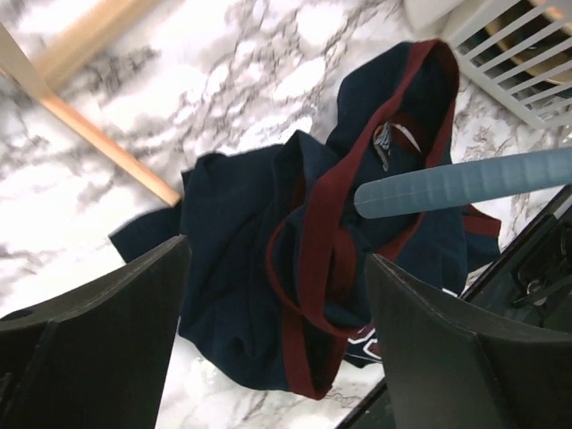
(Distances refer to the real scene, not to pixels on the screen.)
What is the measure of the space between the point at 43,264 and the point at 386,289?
27.2cm

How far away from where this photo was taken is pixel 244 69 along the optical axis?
338mm

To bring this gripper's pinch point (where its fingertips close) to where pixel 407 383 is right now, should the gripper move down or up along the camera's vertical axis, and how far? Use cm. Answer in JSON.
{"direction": "down", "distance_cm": 2.6}

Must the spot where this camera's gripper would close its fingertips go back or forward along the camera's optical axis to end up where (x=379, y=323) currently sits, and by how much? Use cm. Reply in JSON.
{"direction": "back", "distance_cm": 2.8}

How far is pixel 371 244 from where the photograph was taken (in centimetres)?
26.6

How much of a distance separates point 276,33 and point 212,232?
0.228m

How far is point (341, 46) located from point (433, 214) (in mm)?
205

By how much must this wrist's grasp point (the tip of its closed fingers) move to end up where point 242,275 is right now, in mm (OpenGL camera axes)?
(-26, -21, -98)

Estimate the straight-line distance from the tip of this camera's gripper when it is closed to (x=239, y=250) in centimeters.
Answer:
10.5

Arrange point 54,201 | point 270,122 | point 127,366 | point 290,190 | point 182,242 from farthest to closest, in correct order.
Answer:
1. point 270,122
2. point 54,201
3. point 290,190
4. point 182,242
5. point 127,366

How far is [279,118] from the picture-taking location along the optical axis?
34.4cm

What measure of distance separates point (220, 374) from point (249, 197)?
15.9 cm

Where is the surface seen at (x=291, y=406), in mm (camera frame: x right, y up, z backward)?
(3, -170, -315)

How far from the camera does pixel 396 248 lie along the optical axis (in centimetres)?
26.2

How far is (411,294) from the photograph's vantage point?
3.78 inches

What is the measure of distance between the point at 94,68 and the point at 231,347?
25.8 centimetres

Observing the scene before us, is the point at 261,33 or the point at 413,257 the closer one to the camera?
the point at 413,257

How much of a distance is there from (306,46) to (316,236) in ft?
0.864

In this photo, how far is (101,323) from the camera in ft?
0.269

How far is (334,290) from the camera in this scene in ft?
0.722

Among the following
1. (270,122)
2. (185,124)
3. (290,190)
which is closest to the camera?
(290,190)

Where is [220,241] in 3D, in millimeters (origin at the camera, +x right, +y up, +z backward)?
(-49, -16, -250)

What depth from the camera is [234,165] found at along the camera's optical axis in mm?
272

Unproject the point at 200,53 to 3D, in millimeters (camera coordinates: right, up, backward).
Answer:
(-83, 156, -327)

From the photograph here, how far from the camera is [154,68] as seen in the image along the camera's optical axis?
312 mm

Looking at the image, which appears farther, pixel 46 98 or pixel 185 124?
pixel 185 124

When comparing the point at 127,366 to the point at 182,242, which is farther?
the point at 182,242
